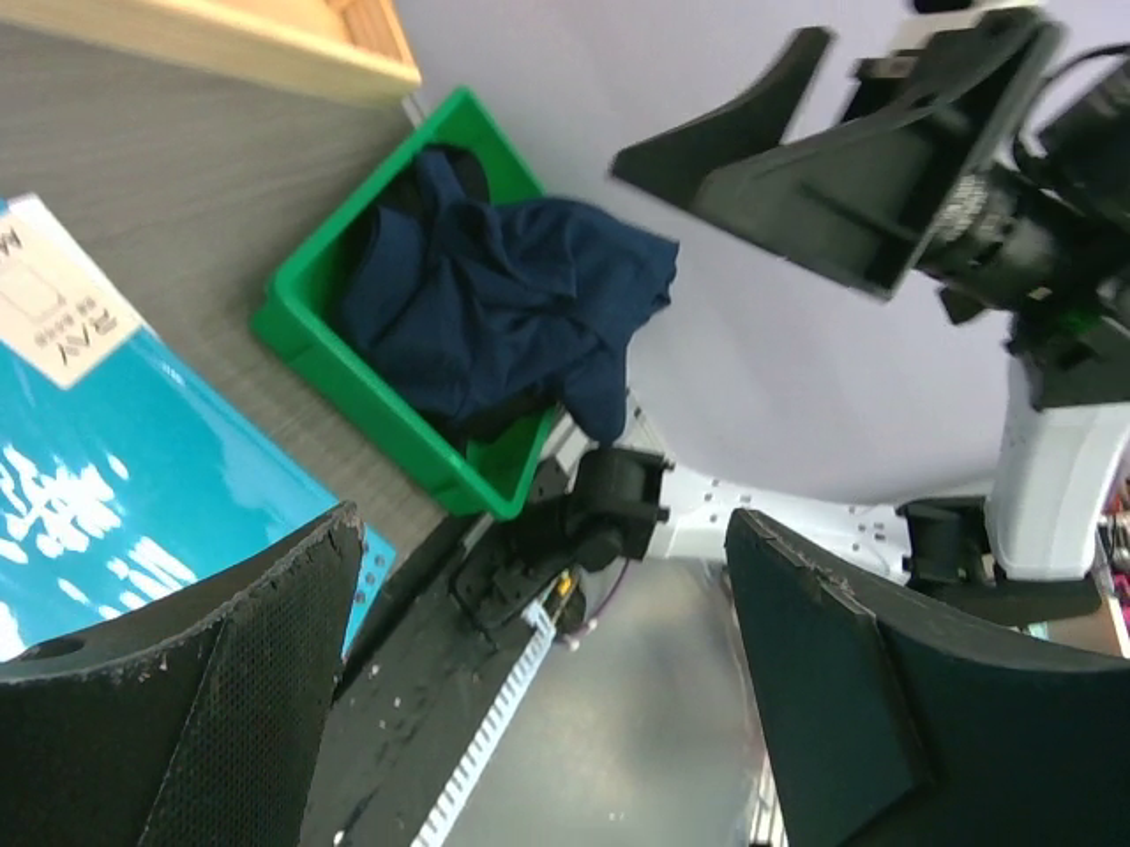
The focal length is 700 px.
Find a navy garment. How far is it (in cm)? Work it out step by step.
Position in the image: (477, 304)
Edges: (362, 258), (626, 353)
Size in pixels = √((626 - 362)² + (353 - 258)²) = 281 px
Physical size ≈ 23.0 cm
Depth = focal length · physical size / size in pixels = 700 · 23.0 / 281 = 57.3 cm
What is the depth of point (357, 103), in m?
0.63
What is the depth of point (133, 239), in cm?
42.5
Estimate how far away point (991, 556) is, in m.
0.51
